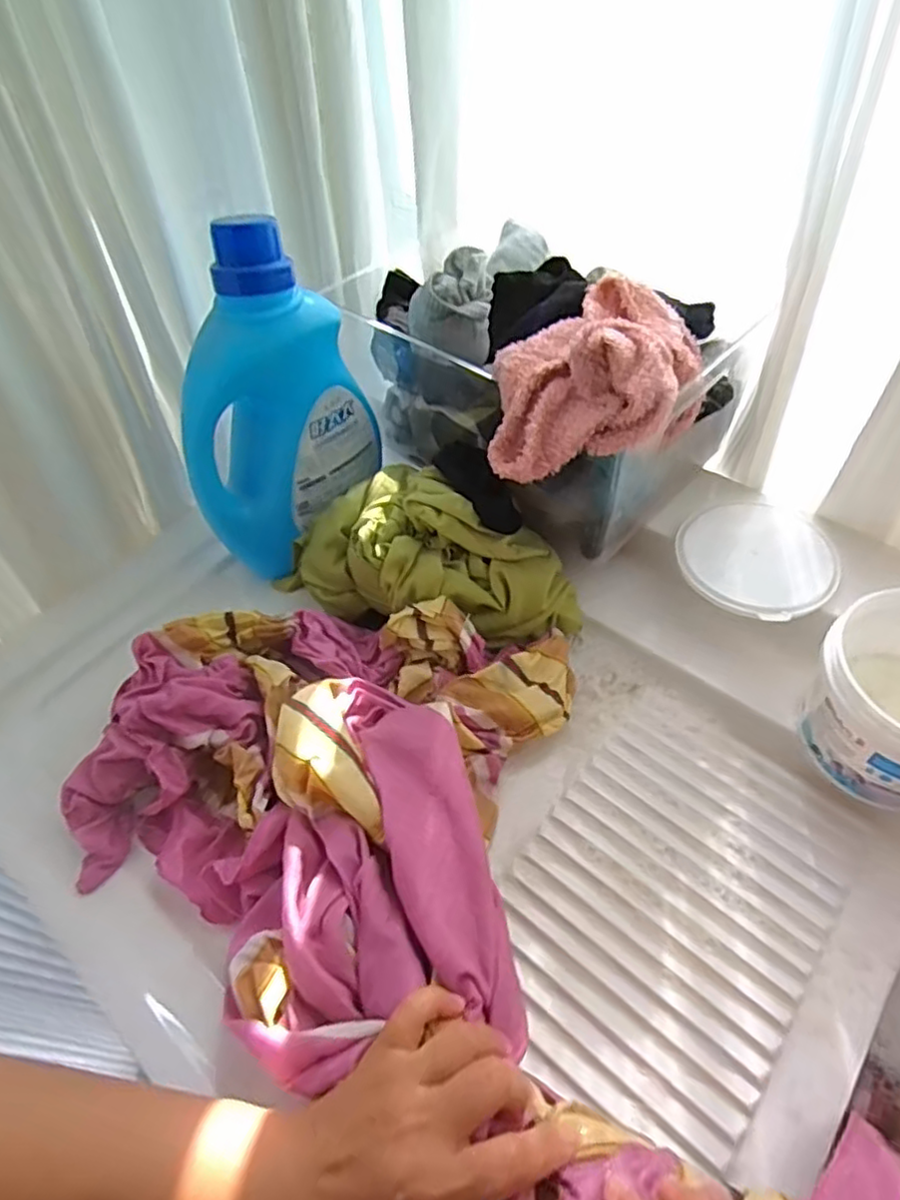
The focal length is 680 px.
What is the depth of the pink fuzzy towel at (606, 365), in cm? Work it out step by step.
Endpoints: (489, 461), (683, 321)
Actual size: about 17.2 cm
Size in the image = sqrt((683 - 489)^2 + (461 - 321)^2) = 239 px
Depth = focal length * actual size / size in the image = 680 * 17.2 / 239 = 48.9 cm
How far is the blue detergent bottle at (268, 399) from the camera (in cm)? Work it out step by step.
Endpoints: (210, 226), (312, 521)
Actual size: about 26.2 cm
Size in the image = sqrt((312 - 210)^2 + (521 - 226)^2) = 312 px
Depth = focal length * actual size / size in the image = 680 * 26.2 / 312 = 57.1 cm
